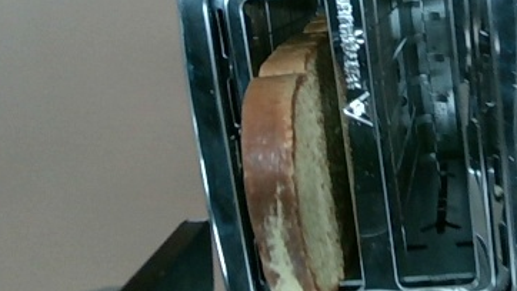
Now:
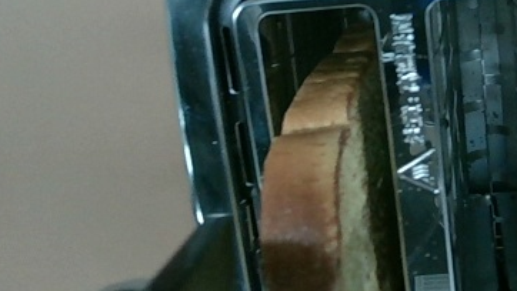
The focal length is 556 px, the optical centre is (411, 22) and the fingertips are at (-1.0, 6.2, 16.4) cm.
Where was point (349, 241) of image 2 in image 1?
[304, 150]
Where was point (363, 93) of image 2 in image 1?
[321, 58]
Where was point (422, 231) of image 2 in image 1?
[362, 155]
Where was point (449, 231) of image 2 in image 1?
[382, 155]
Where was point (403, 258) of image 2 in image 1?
[350, 178]
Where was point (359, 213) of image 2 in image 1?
[314, 138]
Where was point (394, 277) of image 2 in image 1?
[346, 201]
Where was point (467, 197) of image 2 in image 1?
[419, 157]
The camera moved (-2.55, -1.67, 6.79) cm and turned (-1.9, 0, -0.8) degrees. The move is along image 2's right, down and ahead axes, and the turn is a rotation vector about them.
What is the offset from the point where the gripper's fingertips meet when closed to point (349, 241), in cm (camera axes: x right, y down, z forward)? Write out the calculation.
Same point in image 1: (304, 150)
Lens distortion: small
With the camera's turn undone = (304, 150) rotated by (1.9, 0, 0.8) degrees = (303, 129)
Disparity in y = 129 − 241 = -112 px
Pixels from centre = 129 − 22 = 107 px
Depth = (focal length × move down − pixels from centre × move ahead) / disparity = (556 × (-1.67) − 107 × 6.79) / (-112) = (-928.52 − 726.53) / (-112) = -1655.05 / (-112) = 14.8 cm
Right of the camera = (x − centre x) × depth / focal length = (349 − 411) × 14.8 / 556 = -1.7 cm
Down from the camera = (y − centre y) × depth / focal length = (241 − 22) × 14.8 / 556 = 5.8 cm
Offset = (right, down, depth) − fingertips = (-1.7, 5.8, 14.8) − (-1.0, 6.2, 16.4) = (-0.7, -0.4, -1.6) cm
Between the fingers? yes
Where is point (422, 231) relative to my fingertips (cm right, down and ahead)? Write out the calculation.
Same point in image 1: (362, 155)
Lens distortion: small
With the camera's turn undone = (362, 155) rotated by (1.9, 0, 0.8) degrees = (361, 135)
Disparity in y = 135 − 231 = -96 px
Pixels from centre = 135 − 22 = 113 px
Depth = (focal length × move down − pixels from centre × move ahead) / disparity = (556 × (-1.67) − 113 × 6.79) / (-96) = (-928.52 − 767.27) / (-96) = -1695.79 / (-96) = 17.7 cm
Right of the camera = (x − centre x) × depth / focal length = (422 − 411) × 17.7 / 556 = 0.4 cm
Down from the camera = (y − centre y) × depth / focal length = (231 − 22) × 17.7 / 556 = 6.7 cm
Offset = (right, down, depth) − fingertips = (0.4, 6.7, 17.7) − (-1.0, 6.2, 16.4) = (1.4, 0.5, 1.3) cm
Between the fingers? maybe
